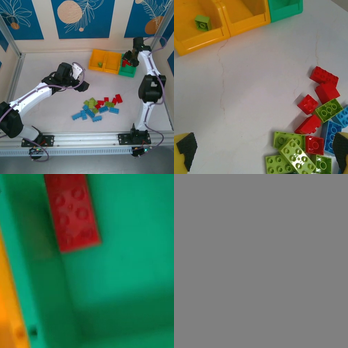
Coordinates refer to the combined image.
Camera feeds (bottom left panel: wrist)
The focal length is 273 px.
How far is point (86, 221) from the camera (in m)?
0.212
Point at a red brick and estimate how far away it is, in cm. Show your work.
Pixel: (72, 206)
Endpoints: (50, 212), (91, 203)
Span in pixels = √((91 - 50)² + (212 - 203)²) = 42 px
True span ≈ 3.3 cm
Distance from the camera = focal length × true span / span in pixels = 273 × 3.3 / 42 = 21.4 cm
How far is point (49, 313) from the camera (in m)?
0.180
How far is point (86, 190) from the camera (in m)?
0.210
